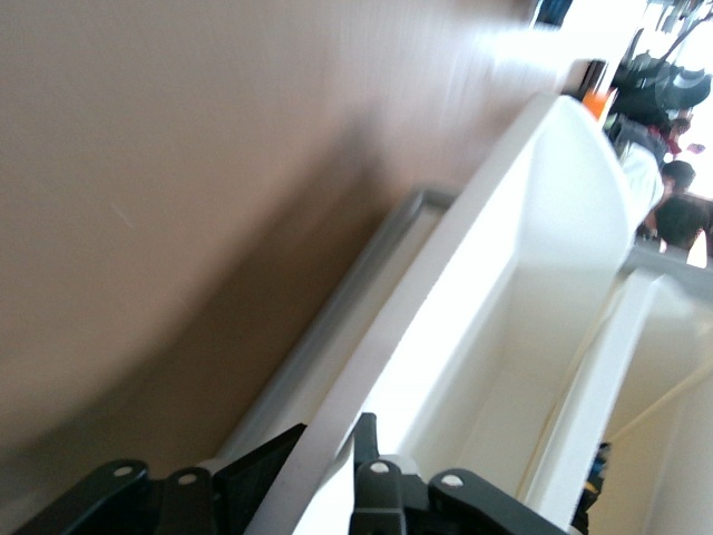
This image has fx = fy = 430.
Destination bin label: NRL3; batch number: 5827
**Which is at a greater distance from the camera, pixel (x=305, y=402) or pixel (x=472, y=331)?**
Pixel (x=472, y=331).

**distance camera the drawer at (x=535, y=279)
[inches]**
11.3 inches.

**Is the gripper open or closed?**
The gripper is open, with a gap between its fingers.

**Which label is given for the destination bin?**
The destination bin label is NRL3.

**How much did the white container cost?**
Can't tell from the photo.

**From where the camera is, is pixel (x=124, y=74) the more distant one compared to pixel (x=116, y=361)? (Y/N)**
N.

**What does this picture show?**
A black gripper reaches toward a white, open-topped container beside a brown surface, with blurry people in the bright background.

